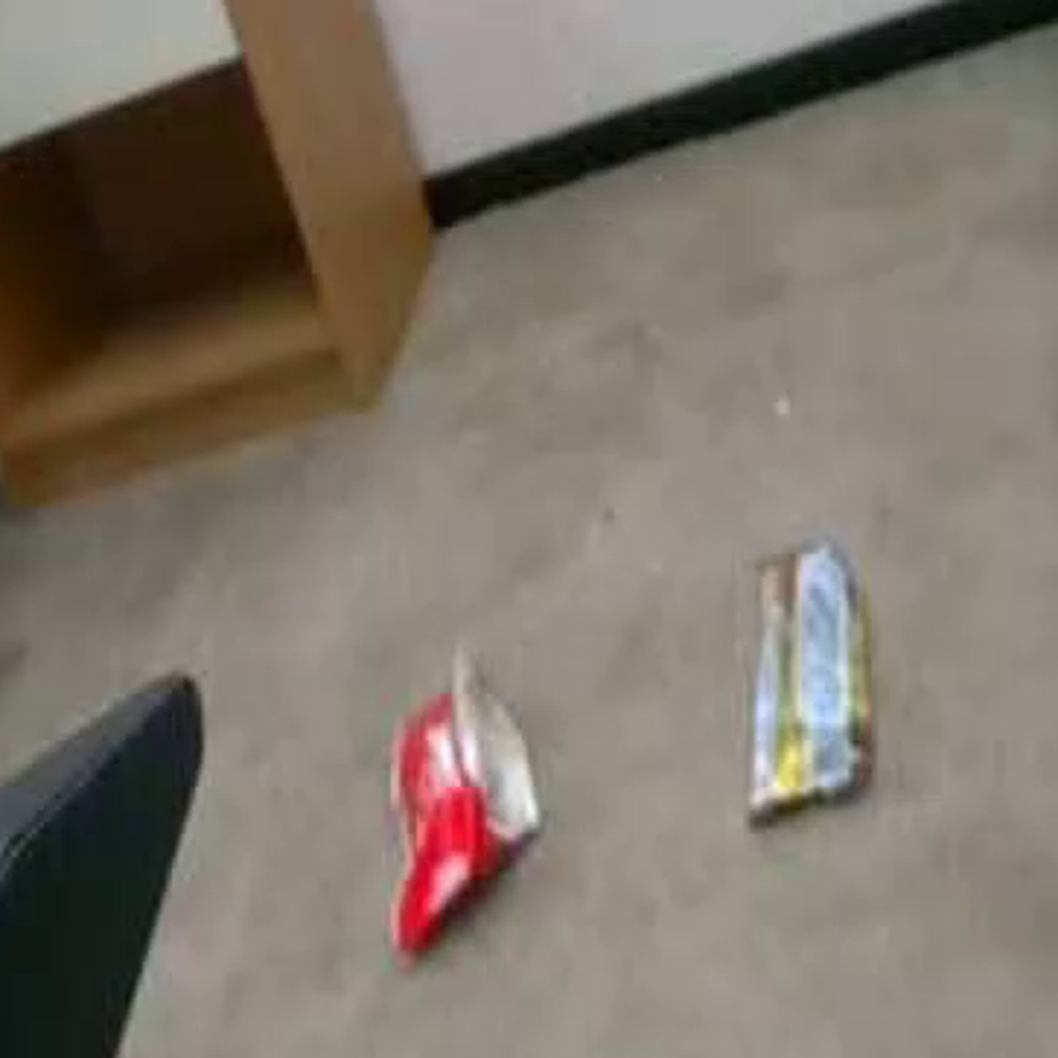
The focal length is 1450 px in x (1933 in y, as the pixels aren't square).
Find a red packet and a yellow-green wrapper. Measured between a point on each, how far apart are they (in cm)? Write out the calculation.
Red packet: at (461, 773), depth ≈ 85.7 cm
Yellow-green wrapper: at (811, 730), depth ≈ 85.2 cm
Difference in the image plane ≈ 20.8 cm
Depth difference = 85.7 − 85.2 = 0.5 cm
Straight-line distance = √(difference in the image plane² + depth difference²) = √(20.8² + 0.5²) = 20.8 cm
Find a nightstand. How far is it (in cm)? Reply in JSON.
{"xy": [103, 59], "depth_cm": 125.1}
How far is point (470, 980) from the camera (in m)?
0.812
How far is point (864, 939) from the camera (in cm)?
74.5
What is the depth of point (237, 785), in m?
1.012
